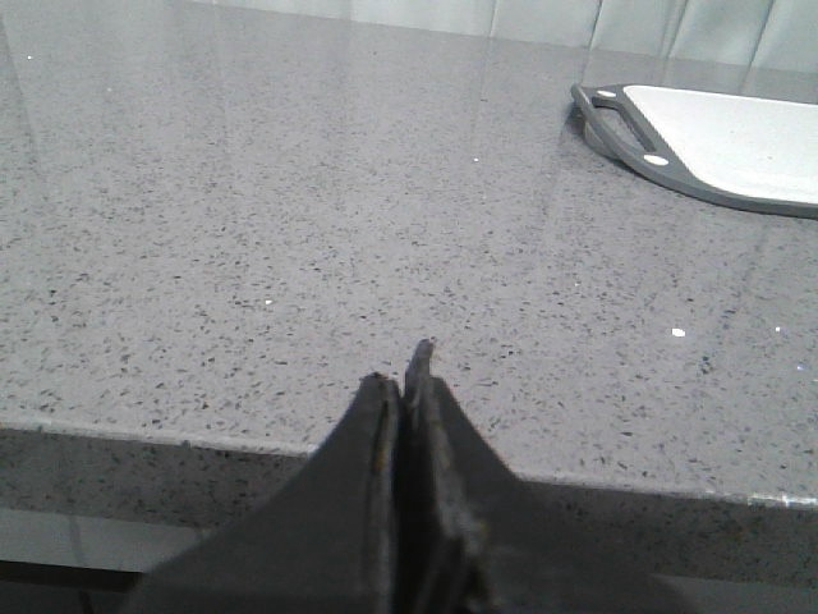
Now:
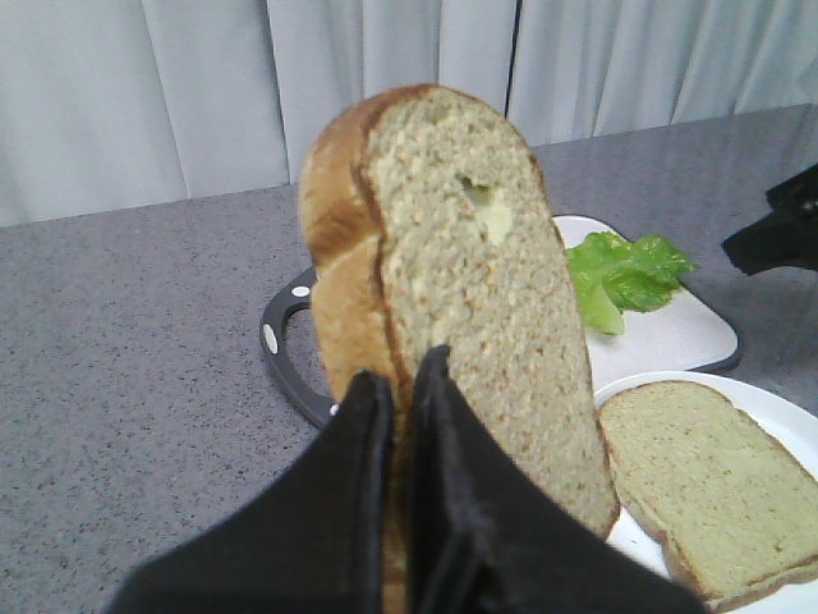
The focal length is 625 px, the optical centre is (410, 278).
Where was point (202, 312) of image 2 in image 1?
[503, 90]
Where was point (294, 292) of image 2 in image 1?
[600, 92]
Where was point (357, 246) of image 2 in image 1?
out of view
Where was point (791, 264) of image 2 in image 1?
out of view
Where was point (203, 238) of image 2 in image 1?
[504, 57]
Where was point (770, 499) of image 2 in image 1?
out of view
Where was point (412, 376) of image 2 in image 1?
moved
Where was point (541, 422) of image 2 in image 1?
out of view
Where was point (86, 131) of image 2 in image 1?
out of view
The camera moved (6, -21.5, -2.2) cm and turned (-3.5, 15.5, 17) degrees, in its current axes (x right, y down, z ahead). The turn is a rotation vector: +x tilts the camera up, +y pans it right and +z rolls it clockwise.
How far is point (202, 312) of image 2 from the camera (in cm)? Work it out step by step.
In image 1: (503, 90)
Lens distortion: small
Corrected for the turn = (503, 90) rotated by (3.5, -15.5, -17) degrees = (269, 52)
Disparity in y = 52 - 312 = -260 px
Pixels from centre = 52 - 278 = -226 px
Depth = (focal length · move down - pixels from centre · move ahead) / disparity = (625 · (-21.5) - (-226) · (-2.2)) / (-260) = (-13437.5 - 497.2) / (-260) = -13934.7 / (-260) = 53.6 cm
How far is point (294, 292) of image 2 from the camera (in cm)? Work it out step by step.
In image 1: (600, 92)
Lens distortion: small
Corrected for the turn = (600, 92) rotated by (3.5, -15.5, -17) degrees = (363, 34)
Disparity in y = 34 - 292 = -258 px
Pixels from centre = 34 - 278 = -244 px
Depth = (focal length · move down - pixels from centre · move ahead) / disparity = (625 · (-21.5) - (-244) · (-2.2)) / (-258) = (-13437.5 - 536.8) / (-258) = -13974.3 / (-258) = 54.2 cm
